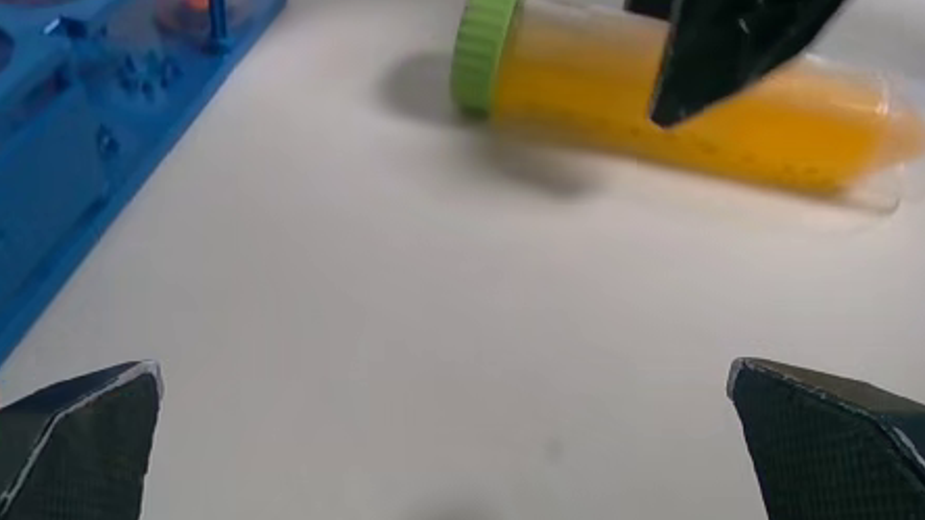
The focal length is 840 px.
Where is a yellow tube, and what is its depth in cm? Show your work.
Pixel: (571, 72)
Endpoints: (460, 37), (912, 159)
Size in the image = √((912 − 460)² + (159 − 37)²) = 468 px
Physical size ≈ 10.9 cm
Depth = focal length × physical size ÷ size in the image = 840 × 10.9 ÷ 468 = 19.6 cm
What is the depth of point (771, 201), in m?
0.197
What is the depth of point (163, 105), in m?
0.210
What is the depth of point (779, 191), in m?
0.200
